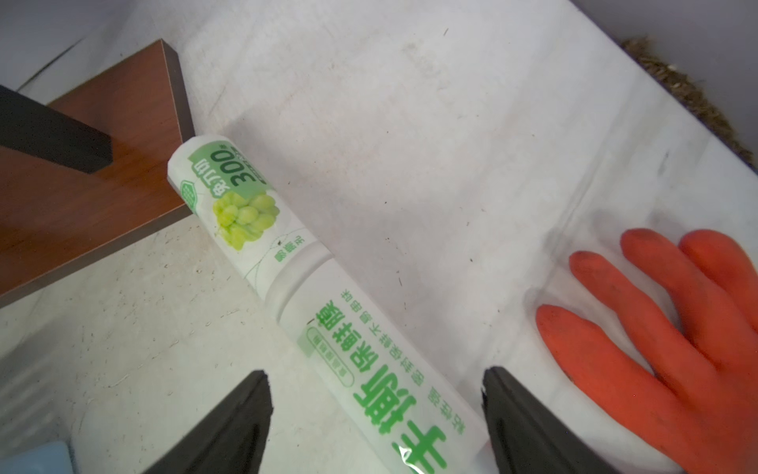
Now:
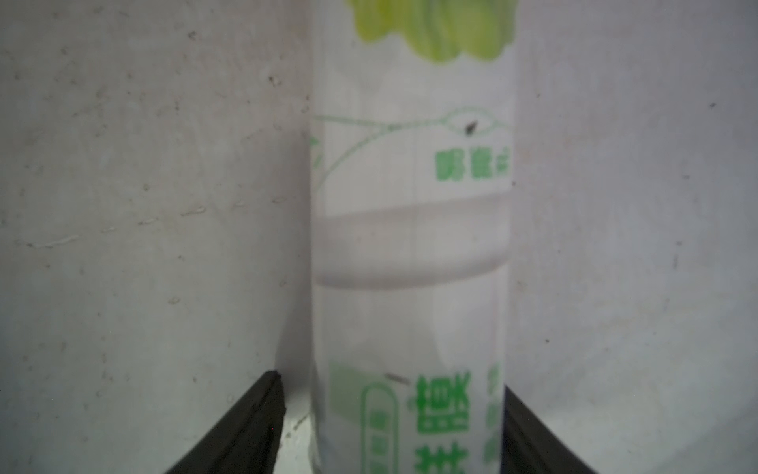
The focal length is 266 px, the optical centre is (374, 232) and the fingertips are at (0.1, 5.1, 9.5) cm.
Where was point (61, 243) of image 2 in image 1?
[122, 380]
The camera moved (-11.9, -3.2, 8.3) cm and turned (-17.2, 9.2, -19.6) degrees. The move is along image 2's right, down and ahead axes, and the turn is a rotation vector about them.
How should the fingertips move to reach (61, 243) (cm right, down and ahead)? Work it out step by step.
Same point in image 1: (122, 380)
Lens distortion: small, but non-square pixels can throw off triangulation
Depth by eye ≈ 9.3 cm
Right of the camera = (x − centre x) × depth ÷ focal length = (61 − 374) × 9.3 ÷ 266 = -10.9 cm
Down from the camera = (y − centre y) × depth ÷ focal length = (243 − 232) × 9.3 ÷ 266 = 0.4 cm
From the fingertips = (right, down, depth) − fingertips = (-10.9, 0.4, 9.3) − (0.1, 5.1, 9.5) = (-11.0, -4.7, -0.2) cm
Between the fingers? no
